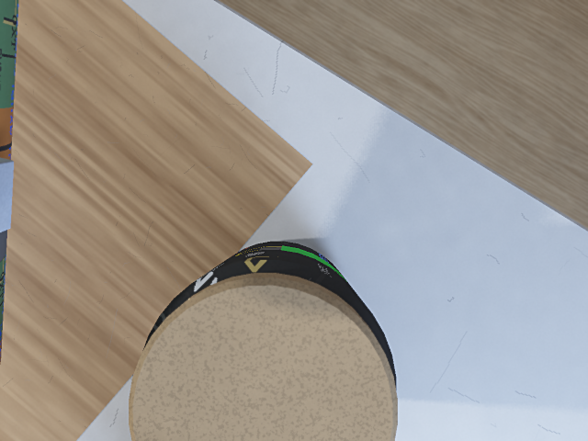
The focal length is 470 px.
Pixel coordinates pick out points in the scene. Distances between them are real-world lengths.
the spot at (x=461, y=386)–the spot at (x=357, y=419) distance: 16 centimetres.
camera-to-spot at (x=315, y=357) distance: 14 centimetres.
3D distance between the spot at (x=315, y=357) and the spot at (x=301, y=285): 2 centimetres.
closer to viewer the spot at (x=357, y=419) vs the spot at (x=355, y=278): The spot at (x=357, y=419).
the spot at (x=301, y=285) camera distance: 14 centimetres.
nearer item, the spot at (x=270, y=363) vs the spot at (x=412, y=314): The spot at (x=270, y=363).
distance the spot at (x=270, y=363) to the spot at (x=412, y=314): 15 centimetres.
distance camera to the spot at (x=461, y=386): 27 centimetres.
